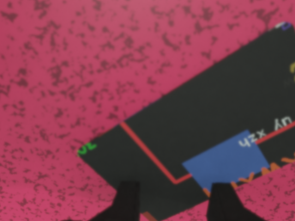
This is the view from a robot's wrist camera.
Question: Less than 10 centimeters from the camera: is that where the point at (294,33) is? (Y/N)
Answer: Y

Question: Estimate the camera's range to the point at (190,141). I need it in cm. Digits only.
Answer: 9.0

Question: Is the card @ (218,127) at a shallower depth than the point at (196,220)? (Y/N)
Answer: Y

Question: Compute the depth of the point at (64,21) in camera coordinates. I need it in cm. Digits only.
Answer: 7.1

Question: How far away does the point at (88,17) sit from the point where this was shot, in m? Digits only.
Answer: 0.071

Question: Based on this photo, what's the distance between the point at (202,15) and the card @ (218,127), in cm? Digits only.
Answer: 3.9

